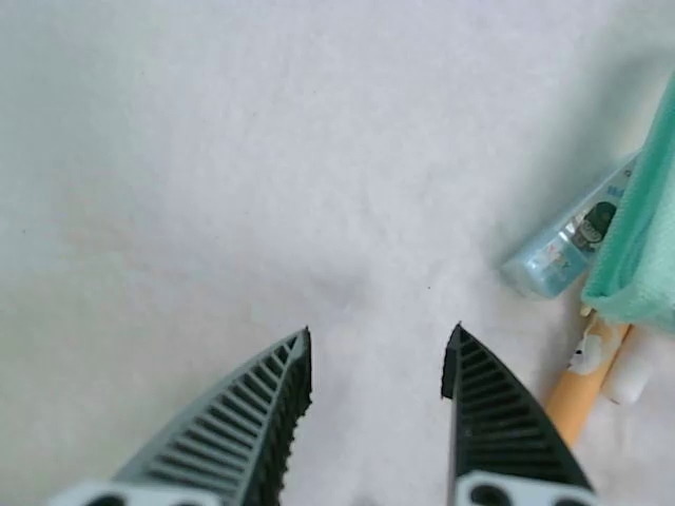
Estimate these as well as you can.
Checking: how far is pixel [409, 260] from my camera right now in mm? Leave out the unit.

180

Distance between pixel [636, 16] and pixel [380, 263] please
Measure in mm. Leave out the unit.

150

pixel [303, 283] further than 400 millimeters from cam
(yes/no)

No

Find the distance between pixel [61, 105] and the camera. Measure in mm. Leave out the unit.

187

From this vantage point, how far off is pixel [427, 305] in mm? Leave out the unit.

179

What's the z-distance of pixel [89, 390] from the camera in mm? Leave out the unit.

175

